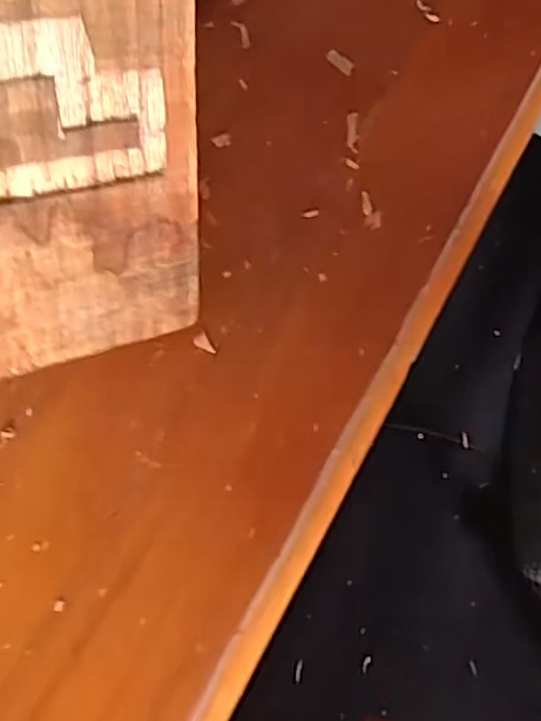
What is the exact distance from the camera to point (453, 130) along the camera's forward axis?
33.7cm

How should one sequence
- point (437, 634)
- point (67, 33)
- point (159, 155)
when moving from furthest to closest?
point (437, 634)
point (159, 155)
point (67, 33)

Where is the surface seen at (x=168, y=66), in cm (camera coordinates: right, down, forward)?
(-3.5, -10.2, 22.5)

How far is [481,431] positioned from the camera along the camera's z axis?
406 millimetres

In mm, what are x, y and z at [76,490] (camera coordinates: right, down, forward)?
(-81, 51, 304)

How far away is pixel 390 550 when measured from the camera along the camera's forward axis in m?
0.401

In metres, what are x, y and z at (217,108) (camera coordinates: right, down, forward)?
(-0.027, -0.129, 0.337)

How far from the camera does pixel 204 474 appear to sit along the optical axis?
0.306 meters

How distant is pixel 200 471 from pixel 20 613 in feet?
0.284

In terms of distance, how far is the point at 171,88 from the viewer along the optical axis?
23.1 cm

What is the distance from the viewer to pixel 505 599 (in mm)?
381

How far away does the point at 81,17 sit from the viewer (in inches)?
8.01

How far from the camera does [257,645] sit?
0.299 m

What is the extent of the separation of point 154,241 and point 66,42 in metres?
0.082

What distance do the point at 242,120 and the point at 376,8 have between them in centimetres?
10.2

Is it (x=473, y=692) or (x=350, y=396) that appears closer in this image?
(x=350, y=396)

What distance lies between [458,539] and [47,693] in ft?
0.692

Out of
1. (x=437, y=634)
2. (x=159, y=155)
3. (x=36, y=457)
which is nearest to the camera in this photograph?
(x=159, y=155)

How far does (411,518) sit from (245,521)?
130 millimetres

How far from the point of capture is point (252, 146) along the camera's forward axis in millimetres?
336

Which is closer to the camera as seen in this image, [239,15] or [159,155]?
[159,155]

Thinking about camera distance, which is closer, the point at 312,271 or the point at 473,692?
the point at 312,271

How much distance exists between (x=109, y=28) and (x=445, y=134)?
0.190 meters
